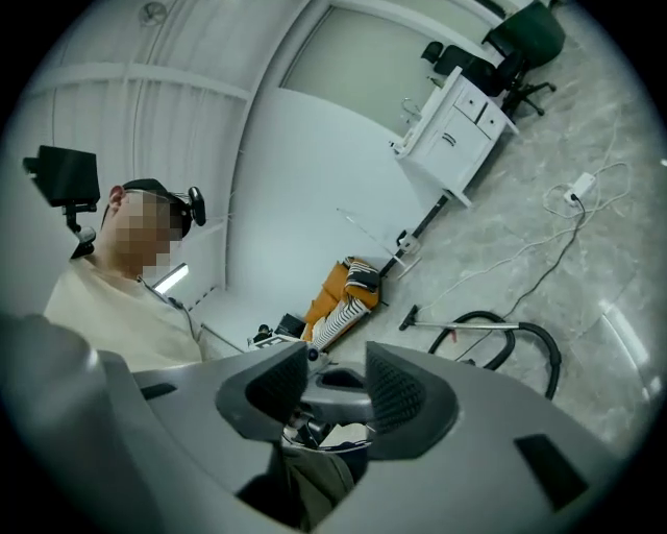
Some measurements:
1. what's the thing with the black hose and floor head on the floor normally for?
It's a vacuum cleaner attachment, used for sucking up dust and dirt from floors.
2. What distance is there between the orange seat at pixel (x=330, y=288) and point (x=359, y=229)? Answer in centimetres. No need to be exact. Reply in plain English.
A straight line from the orange seat at pixel (x=330, y=288) to point (x=359, y=229) would be 92 cm long.
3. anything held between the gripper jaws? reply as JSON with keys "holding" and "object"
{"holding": false, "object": null}
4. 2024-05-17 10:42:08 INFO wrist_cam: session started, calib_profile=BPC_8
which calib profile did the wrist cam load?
BPC_8
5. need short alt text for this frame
Fisheye gripper view of a white-walled room with a person in a cap on the left and office furniture at the upper right.
